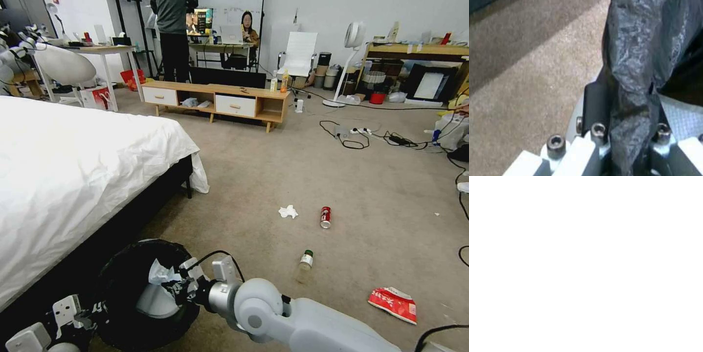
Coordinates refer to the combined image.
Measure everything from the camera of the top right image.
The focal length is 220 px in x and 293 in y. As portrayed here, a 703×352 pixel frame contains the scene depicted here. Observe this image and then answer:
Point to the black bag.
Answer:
(650, 23)

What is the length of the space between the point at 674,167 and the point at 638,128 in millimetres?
18

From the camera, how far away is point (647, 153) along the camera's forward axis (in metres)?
0.09

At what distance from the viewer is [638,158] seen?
88mm

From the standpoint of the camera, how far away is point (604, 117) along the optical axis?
10.4 cm

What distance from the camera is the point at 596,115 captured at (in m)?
0.10

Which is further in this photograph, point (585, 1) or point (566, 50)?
point (585, 1)

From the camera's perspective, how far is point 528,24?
0.56 m

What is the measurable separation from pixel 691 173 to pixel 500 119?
1.422 feet

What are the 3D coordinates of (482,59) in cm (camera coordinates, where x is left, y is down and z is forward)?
(23.2, -4.8, 49.2)

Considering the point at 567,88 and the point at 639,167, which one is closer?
the point at 639,167

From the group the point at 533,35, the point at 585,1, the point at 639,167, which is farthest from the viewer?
the point at 585,1

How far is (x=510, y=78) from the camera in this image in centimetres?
49.2

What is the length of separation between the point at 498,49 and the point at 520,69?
0.209 feet

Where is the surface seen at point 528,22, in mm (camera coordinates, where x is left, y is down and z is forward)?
(149, -128, 566)

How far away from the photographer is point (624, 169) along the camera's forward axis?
3.42 inches

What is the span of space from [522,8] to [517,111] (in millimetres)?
224

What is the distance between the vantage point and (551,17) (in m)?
0.59
